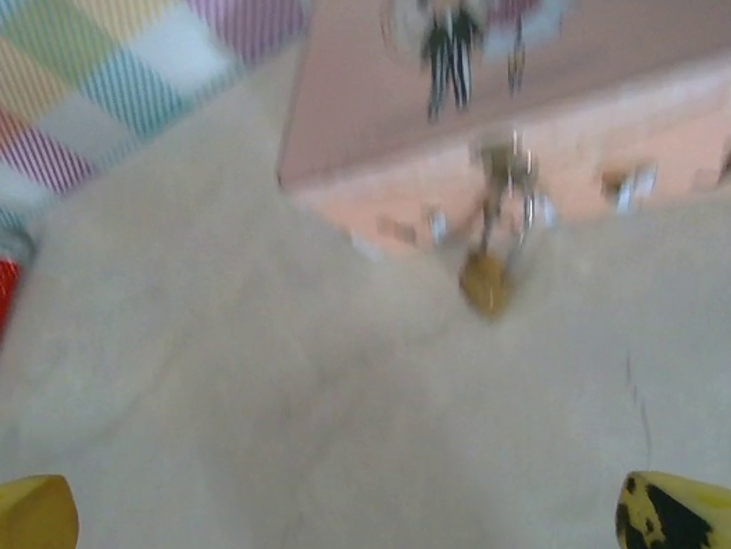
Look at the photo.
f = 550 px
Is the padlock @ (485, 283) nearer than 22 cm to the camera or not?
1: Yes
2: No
2
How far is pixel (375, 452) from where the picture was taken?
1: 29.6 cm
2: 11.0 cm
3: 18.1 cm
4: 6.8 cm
1
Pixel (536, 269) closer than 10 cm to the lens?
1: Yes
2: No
2
